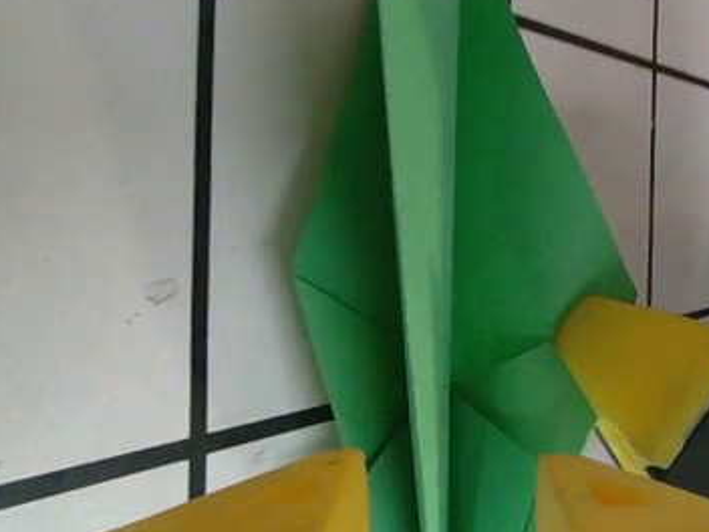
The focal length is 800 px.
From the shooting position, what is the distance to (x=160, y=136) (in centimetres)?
14.7

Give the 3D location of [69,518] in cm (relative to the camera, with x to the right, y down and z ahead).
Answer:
(-4.7, 4.2, 14.2)

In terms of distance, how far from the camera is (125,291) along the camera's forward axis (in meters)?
0.145

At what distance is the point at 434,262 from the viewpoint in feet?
0.583

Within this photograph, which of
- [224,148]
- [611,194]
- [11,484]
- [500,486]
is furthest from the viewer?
[611,194]

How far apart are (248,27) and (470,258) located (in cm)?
7.7

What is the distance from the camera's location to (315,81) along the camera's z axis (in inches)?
6.75

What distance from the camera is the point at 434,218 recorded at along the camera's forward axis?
0.592ft

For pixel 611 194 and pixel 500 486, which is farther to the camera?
pixel 611 194

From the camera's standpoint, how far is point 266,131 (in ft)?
0.536

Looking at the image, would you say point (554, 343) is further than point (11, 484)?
Yes

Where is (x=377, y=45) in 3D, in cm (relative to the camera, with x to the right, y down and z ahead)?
(0.5, -5.1, 18.2)

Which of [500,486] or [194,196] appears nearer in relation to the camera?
[194,196]

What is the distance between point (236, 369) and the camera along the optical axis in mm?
163

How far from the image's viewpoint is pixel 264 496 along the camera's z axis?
0.081 meters

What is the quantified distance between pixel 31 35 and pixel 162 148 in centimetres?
2.9

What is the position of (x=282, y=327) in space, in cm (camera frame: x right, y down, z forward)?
(-1.5, 1.3, 17.1)

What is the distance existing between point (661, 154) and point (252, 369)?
203 millimetres

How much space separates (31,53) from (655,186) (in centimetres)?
23.7

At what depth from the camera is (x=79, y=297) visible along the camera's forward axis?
139 mm

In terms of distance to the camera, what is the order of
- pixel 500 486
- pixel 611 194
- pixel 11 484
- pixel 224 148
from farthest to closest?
pixel 611 194, pixel 500 486, pixel 224 148, pixel 11 484

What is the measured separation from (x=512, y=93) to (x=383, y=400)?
0.082 metres

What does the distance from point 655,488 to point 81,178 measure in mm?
102
